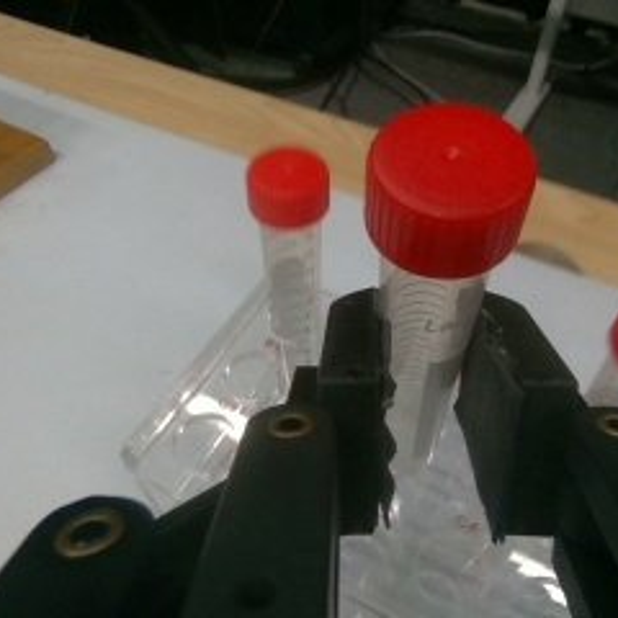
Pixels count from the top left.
Query: Any idea how far the red-capped test tube at column 287, row 171 is from the red cap at column 449, row 178? Round it. Tell me briefly.
Result: roughly 9 centimeters
Query: Please report the distance between the lens and the red-capped test tube at column 287, row 171. Round it. Tell me briefly.
Result: It's about 14 centimeters away.
Query: Wider than 4 centimeters? I mean the red cap at column 449, row 178. Write 1 for yes and 0 for no.
Result: 0
Query: Looking at this photo, what's the depth of the red cap at column 449, row 178? Round it. Tell me briefly.
Result: Maybe 5 centimeters.
